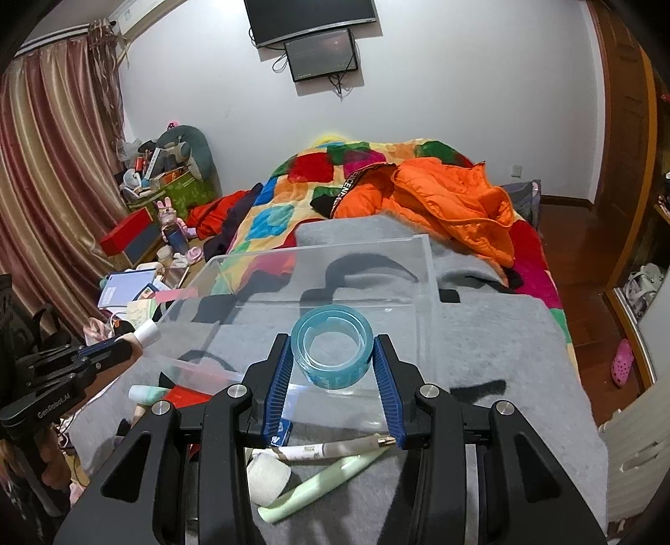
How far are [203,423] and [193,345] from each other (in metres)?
0.251

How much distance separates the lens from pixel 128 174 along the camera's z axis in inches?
57.25

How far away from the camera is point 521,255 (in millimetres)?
502

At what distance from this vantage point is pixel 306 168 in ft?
2.601

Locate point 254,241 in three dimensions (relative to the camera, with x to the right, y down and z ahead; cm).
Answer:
(-19.6, -9.7, 64.9)

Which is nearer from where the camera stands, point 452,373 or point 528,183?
point 452,373

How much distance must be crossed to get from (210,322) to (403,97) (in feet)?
5.315

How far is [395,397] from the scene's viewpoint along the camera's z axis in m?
0.077

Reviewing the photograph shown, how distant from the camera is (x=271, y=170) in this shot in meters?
1.739

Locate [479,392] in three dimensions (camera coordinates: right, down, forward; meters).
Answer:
(0.119, 0.091, 0.167)

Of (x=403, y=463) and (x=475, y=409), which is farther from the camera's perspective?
(x=403, y=463)

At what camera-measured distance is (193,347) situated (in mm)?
276

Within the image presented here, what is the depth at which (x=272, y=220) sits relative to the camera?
0.698m

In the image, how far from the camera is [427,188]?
1.363ft

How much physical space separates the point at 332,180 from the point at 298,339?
731mm

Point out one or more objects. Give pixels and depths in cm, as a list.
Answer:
- pale green tube (323, 482): 13.8 cm
- white pen-like stick (335, 449): 15.2 cm

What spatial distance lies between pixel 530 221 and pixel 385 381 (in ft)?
5.524

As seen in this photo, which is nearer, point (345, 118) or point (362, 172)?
point (362, 172)
